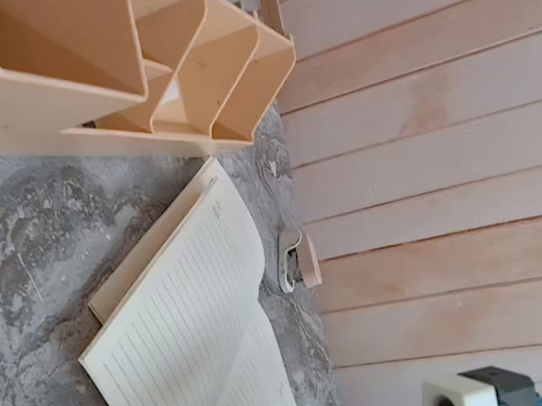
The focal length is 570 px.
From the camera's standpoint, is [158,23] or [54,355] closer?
[54,355]

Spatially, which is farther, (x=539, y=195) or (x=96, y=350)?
(x=539, y=195)

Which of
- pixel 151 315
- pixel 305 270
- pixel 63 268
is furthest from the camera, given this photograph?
pixel 305 270

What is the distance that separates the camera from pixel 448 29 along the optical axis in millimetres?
693

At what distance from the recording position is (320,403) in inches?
25.45

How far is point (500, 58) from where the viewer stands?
0.680m

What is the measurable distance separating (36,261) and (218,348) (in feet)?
0.585

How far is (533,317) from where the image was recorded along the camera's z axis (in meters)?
0.692

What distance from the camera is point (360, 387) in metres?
0.759

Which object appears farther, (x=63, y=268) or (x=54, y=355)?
(x=63, y=268)

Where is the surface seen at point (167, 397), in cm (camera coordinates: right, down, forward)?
(-6.8, 11.7, 35.0)

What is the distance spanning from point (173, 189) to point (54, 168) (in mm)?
132

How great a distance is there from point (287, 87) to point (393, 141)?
14.9 centimetres

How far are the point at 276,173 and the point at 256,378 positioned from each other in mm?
241

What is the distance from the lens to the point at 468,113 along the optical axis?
694 mm

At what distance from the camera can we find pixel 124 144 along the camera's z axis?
12.40 inches

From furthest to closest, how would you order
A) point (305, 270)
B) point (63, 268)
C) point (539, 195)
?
point (539, 195) → point (305, 270) → point (63, 268)

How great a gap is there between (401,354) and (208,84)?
18.99 inches

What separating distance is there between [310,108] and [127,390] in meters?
0.516

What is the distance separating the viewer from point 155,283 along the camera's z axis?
0.328 metres

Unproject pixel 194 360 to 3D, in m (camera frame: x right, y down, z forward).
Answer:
(-0.055, 0.103, 0.382)

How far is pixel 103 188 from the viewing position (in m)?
0.343

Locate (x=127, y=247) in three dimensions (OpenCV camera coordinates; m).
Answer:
(-0.094, 0.028, 0.355)
